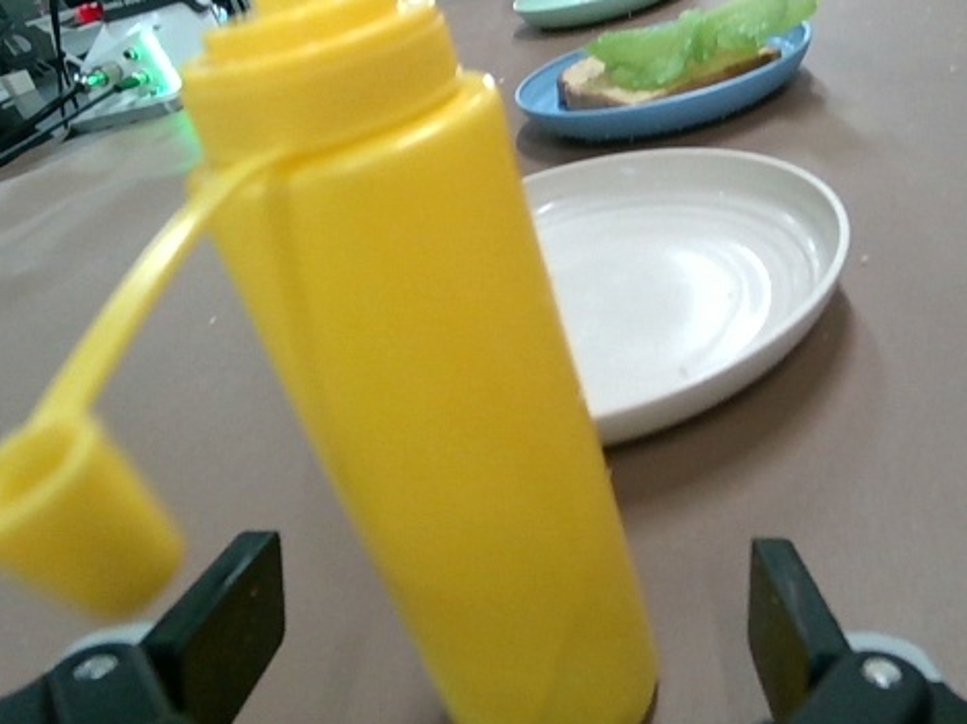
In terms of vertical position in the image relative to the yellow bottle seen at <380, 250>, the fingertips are further down.
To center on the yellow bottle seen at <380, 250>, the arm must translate left.
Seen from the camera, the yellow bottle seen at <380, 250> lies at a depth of 10.0 cm.
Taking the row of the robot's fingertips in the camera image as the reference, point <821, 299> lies above it.
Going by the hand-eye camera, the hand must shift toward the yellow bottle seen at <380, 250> up.
